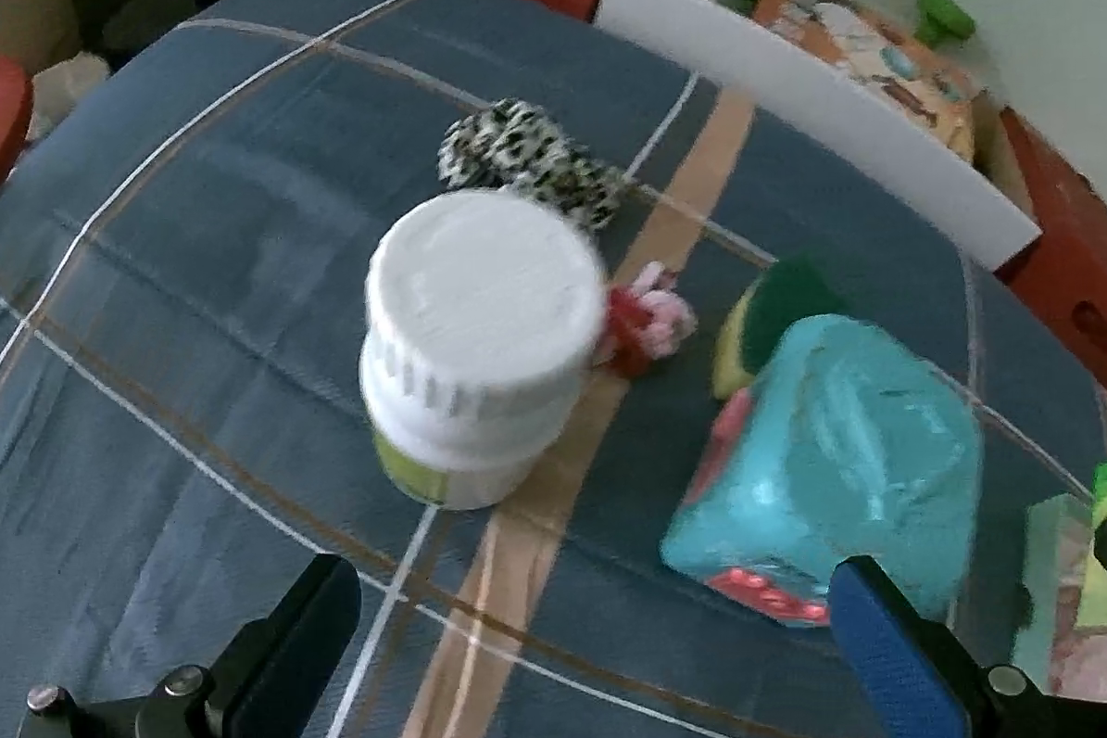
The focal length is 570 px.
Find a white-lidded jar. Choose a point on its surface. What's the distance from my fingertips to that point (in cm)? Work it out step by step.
Where the fingertips would meet: pixel (589, 548), depth: about 13.1 cm
White-lidded jar: pixel (487, 303), depth: about 11.2 cm
Forward = object depth - fingertip depth = 11.2 - 13.1 = -1.9 cm
Right of the fingertips: about -2.0 cm
Down from the fingertips: about -5.4 cm
Total distance = sqrt(forward^2 + right^2 + down^2) = sqrt((-1.9)^2 + (-2.0)^2 + (-5.4)^2) = 6.1 cm
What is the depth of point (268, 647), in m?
0.07
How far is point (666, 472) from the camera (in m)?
0.22
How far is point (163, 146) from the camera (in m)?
0.20
